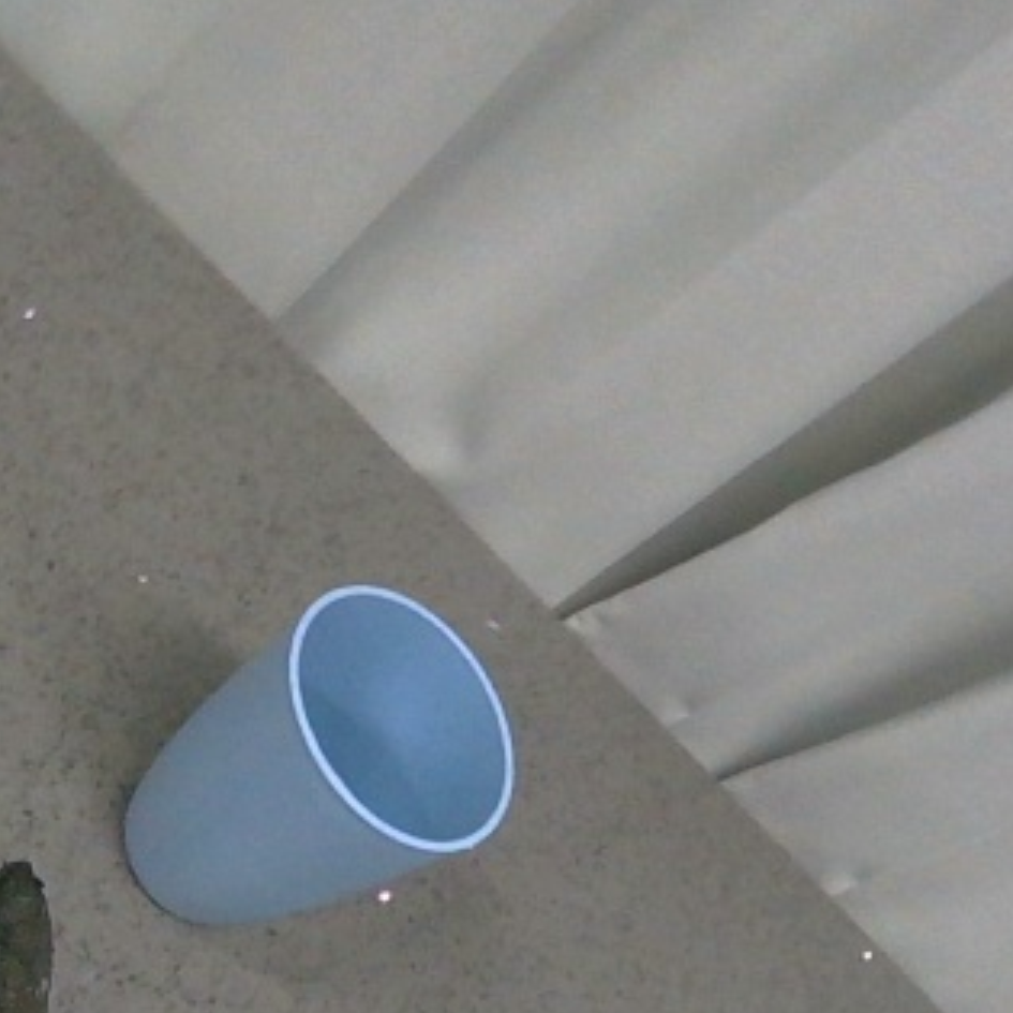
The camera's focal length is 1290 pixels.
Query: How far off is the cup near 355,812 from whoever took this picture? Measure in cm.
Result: 31.2
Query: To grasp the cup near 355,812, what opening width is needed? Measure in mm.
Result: 68
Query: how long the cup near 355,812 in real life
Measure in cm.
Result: 11.5
